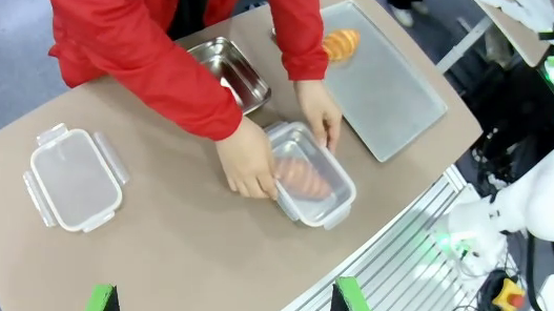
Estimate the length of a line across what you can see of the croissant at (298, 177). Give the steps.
True size ≈ 10.7 cm
Opposite edges: (282, 159), (318, 198)
Size in the image = √((318 - 282)² + (198 - 159)²) = 53 px
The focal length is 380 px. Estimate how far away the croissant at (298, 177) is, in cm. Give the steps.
Distance = focal length · true size / size in the image = 380 · 10.7 / 53 = 76.7 cm
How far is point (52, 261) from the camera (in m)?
0.629
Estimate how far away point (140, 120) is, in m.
0.742
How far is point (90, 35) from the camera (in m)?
0.493
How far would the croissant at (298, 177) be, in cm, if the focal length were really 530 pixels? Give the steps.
Distance = focal length · true size / size in the image = 530 · 10.7 / 53 = 107.0 cm
